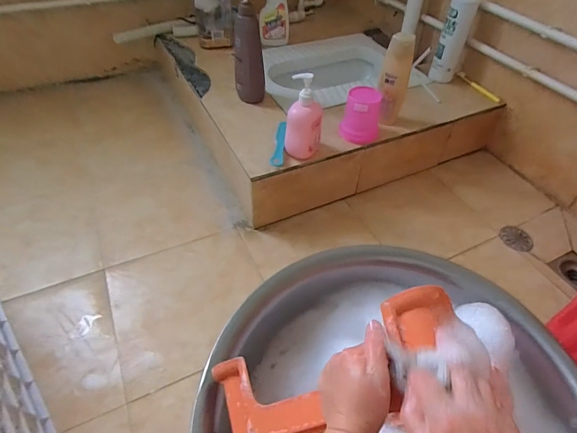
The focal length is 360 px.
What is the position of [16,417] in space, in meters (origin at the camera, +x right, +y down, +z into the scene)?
(-0.383, 0.284, 0.527)

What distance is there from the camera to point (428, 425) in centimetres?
28.1

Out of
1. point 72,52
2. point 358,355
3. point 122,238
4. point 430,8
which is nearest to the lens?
point 358,355

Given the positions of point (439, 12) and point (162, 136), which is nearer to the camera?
point (439, 12)

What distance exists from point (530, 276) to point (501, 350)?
446 millimetres

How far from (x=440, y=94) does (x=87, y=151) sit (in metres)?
1.122

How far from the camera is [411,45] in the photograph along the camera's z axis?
31.14 inches

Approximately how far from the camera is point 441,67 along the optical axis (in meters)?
1.080

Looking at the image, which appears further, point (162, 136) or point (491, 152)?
point (162, 136)

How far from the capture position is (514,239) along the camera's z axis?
90.0 centimetres

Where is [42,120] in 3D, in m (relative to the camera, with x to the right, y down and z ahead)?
(-0.807, -0.313, 1.224)

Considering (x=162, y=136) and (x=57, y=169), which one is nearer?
(x=57, y=169)

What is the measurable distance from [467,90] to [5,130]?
56.33 inches

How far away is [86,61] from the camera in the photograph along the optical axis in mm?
1327

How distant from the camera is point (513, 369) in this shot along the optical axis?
58.9 centimetres

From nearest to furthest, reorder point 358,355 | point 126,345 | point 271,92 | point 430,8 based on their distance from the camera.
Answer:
point 358,355 < point 126,345 < point 271,92 < point 430,8

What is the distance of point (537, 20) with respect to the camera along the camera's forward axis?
88.2cm

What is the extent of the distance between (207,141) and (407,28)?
75.8 cm

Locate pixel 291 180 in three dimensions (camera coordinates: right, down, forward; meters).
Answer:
(0.008, -0.082, 0.841)

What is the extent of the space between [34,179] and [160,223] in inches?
15.84

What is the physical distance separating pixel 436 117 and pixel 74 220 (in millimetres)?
986

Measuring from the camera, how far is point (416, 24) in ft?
3.805

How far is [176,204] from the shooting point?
95.9 cm
